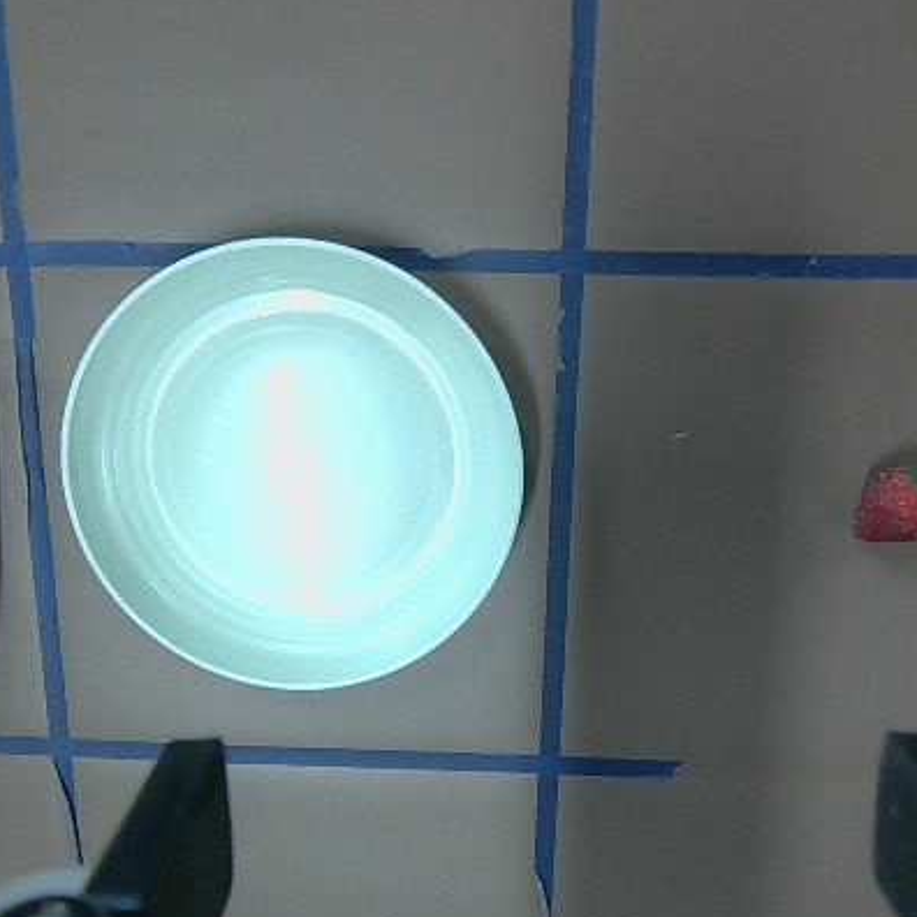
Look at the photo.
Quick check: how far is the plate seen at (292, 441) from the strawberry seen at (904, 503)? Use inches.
roughly 10.2 inches

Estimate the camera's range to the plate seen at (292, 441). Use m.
roughly 0.474 meters

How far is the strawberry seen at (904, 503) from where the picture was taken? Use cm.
roughly 44.7 centimeters

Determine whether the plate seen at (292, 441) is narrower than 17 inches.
yes

